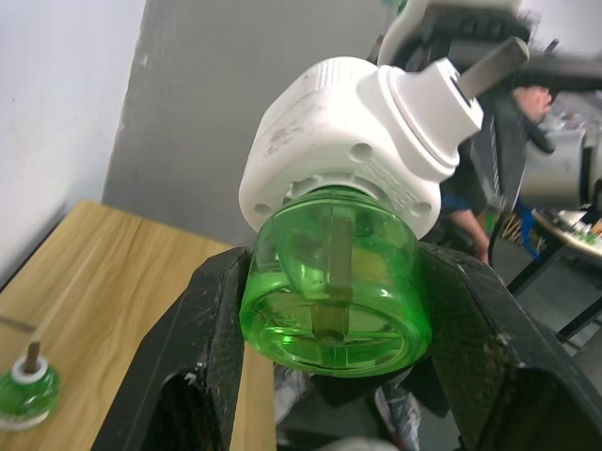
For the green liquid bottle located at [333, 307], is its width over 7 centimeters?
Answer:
No
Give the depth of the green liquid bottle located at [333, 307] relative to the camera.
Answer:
It's roughly 8 centimeters from the lens.
